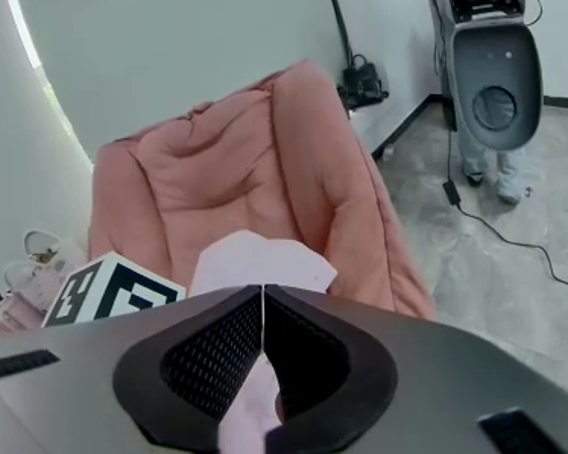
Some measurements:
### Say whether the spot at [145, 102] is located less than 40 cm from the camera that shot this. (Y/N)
N.

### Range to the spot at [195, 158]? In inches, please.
About 18.9 in.

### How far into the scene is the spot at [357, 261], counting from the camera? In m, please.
About 0.322 m.

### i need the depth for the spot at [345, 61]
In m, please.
About 1.336 m.

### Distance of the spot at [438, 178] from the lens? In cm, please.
About 121.3 cm.

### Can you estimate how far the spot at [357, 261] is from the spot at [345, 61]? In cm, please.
About 161.5 cm.

